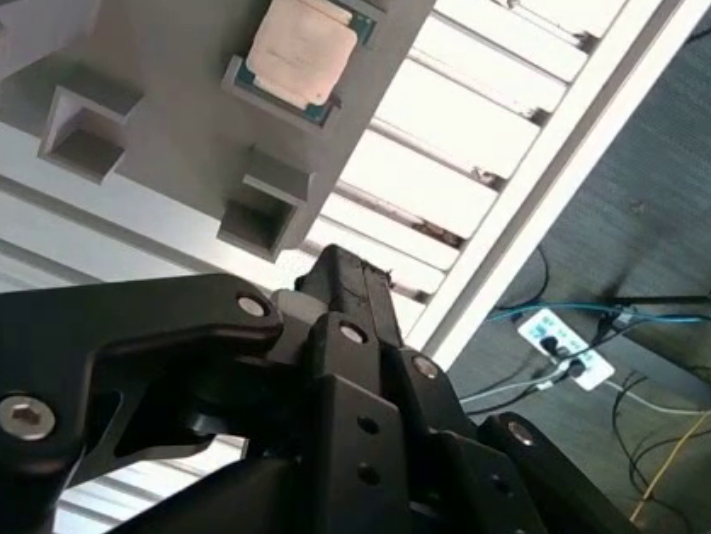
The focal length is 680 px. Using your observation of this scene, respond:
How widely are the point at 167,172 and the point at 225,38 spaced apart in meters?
0.077

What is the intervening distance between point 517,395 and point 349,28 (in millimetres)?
1279

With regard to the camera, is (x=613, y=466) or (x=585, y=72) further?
(x=613, y=466)

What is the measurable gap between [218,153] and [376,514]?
303mm

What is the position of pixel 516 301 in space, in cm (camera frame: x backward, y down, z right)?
(-137.3, 7.2, 31.9)

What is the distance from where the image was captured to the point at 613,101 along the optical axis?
356 mm

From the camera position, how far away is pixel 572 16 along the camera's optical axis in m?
0.340

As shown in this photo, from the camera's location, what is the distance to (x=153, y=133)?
350mm

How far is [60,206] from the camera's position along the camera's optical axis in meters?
0.374

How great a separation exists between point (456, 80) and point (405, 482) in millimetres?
297

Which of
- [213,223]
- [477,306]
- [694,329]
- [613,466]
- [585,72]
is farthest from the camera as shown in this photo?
[613,466]

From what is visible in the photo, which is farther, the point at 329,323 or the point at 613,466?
the point at 613,466

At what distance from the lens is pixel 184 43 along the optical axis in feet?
1.085

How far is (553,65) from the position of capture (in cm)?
35.0

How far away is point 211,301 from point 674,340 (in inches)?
57.54

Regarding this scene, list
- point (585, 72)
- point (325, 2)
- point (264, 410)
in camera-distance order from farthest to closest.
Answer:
point (585, 72) → point (325, 2) → point (264, 410)

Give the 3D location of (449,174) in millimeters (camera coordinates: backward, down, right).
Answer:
(-373, -49, 50)

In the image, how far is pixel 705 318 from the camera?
4.265ft

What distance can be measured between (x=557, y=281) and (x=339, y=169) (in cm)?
106.8

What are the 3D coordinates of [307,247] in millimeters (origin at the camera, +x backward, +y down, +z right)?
(-390, -11, -28)

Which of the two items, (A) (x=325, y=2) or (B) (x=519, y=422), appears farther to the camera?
(A) (x=325, y=2)

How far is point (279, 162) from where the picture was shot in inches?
14.01

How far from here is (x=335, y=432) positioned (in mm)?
86
